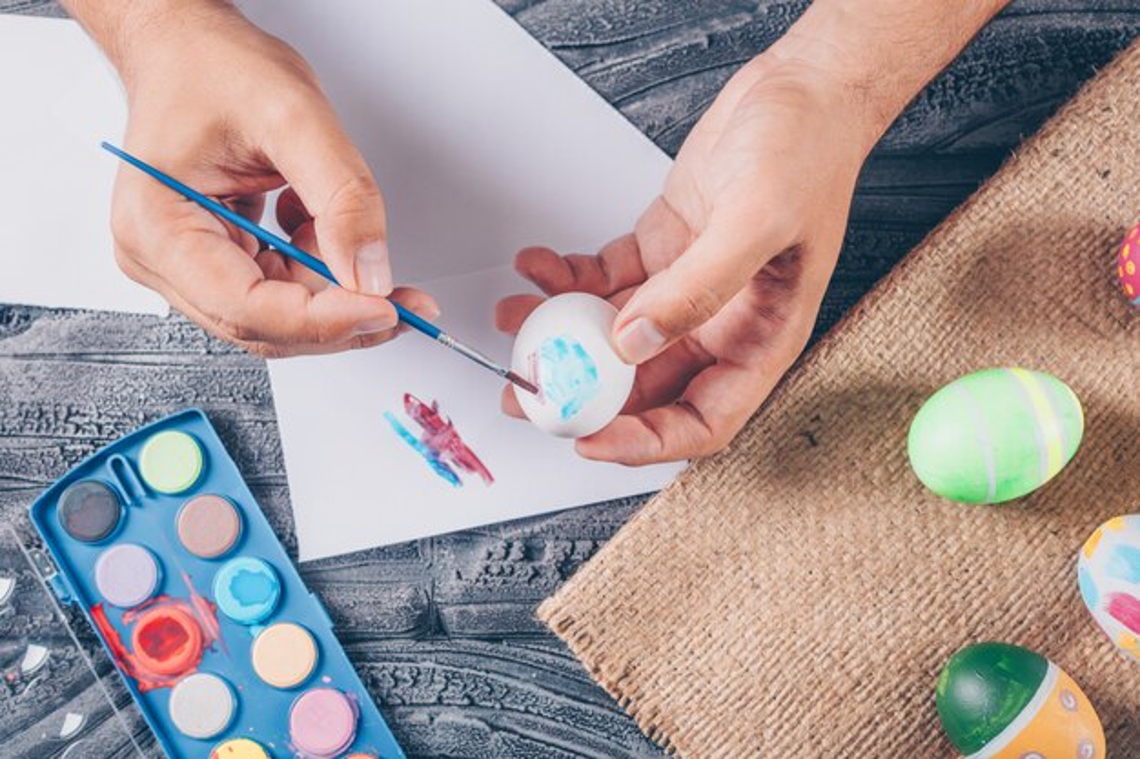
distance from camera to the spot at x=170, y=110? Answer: About 500mm from the camera.
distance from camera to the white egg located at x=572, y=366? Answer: About 496mm from the camera.
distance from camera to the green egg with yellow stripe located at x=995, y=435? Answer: About 500mm from the camera.
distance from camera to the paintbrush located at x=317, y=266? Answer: About 493mm from the camera.
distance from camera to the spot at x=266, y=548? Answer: About 565mm from the camera.
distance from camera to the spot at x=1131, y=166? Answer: About 548mm from the camera.
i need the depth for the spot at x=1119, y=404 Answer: Roughly 542mm.
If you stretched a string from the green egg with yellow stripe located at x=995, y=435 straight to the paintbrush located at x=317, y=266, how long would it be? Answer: It comes to 228mm.
